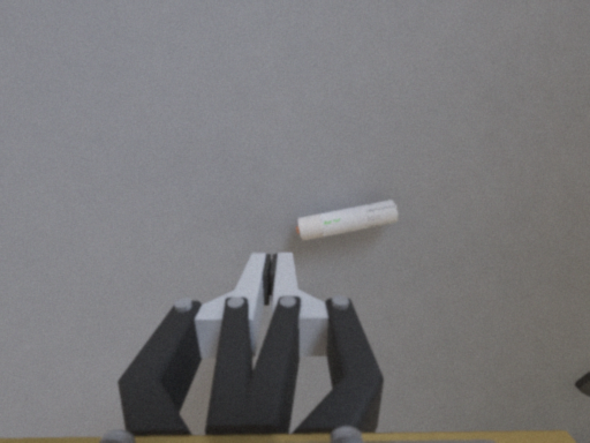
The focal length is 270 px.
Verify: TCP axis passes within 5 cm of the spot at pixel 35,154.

Nope

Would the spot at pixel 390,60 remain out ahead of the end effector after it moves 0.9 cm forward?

Yep

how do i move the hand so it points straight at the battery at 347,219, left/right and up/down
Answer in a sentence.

In the wrist camera view, aligning the jaws with the battery at 347,219 takes a move of 3.3 cm right and 1.7 cm up.

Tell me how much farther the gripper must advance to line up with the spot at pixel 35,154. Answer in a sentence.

Projected onto the approach axis, the distance from the fingertips to the spot at pixel 35,154 comes to 2.1 cm.

